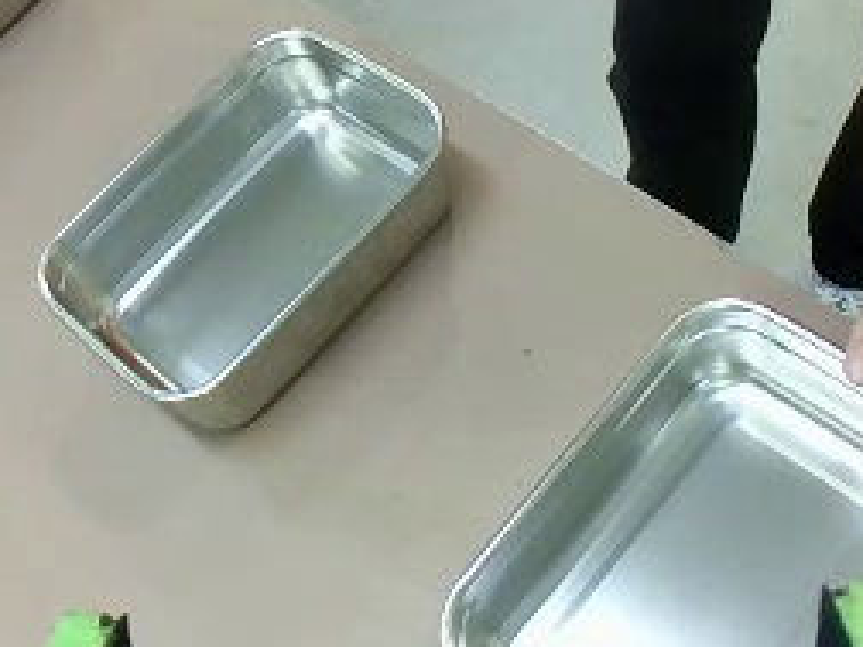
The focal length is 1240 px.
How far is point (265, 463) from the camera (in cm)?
55.1
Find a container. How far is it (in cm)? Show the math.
Pixel: (217, 265)
Opposite edges: (115, 367), (398, 84)
Apparent span = √((398 − 115)² + (367 − 84)²) = 400 px
Physical span ≈ 19.3 cm
Depth = focal length × physical span / apparent span = 1240 × 19.3 / 400 = 59.8 cm
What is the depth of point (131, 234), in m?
0.60
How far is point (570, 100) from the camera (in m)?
1.74
